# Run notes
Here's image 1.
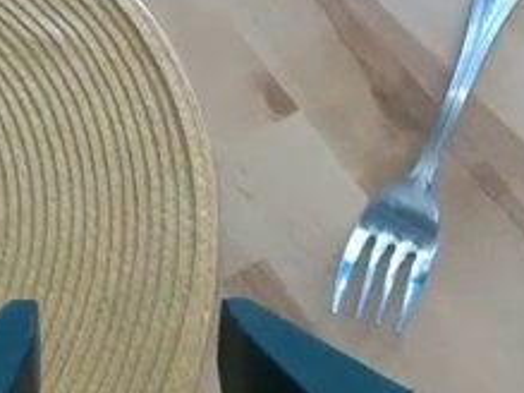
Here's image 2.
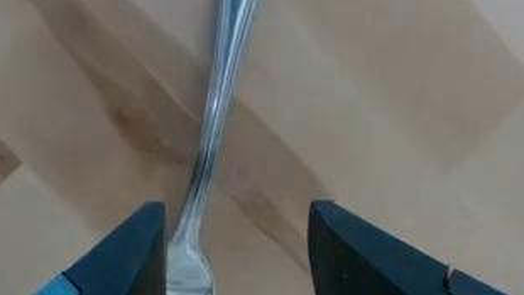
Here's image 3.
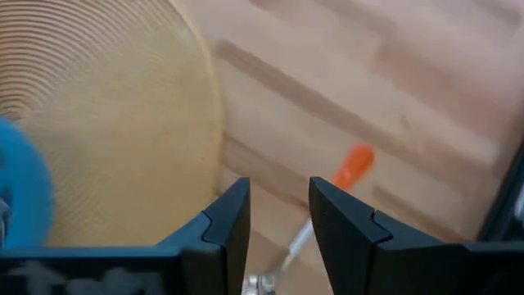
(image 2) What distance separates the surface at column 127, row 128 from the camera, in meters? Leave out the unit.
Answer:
0.158
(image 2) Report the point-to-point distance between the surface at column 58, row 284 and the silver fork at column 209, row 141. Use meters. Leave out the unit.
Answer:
0.096
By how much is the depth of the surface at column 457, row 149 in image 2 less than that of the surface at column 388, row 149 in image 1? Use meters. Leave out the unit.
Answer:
0.128
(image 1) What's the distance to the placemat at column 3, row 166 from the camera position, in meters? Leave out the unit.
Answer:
0.295
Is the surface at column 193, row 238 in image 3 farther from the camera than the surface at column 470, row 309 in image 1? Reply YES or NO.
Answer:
NO
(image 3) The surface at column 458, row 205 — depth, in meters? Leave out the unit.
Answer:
0.223
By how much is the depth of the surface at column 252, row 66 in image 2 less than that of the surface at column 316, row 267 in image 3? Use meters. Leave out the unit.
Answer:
0.048
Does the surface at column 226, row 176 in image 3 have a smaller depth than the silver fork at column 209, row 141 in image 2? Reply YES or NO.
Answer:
NO
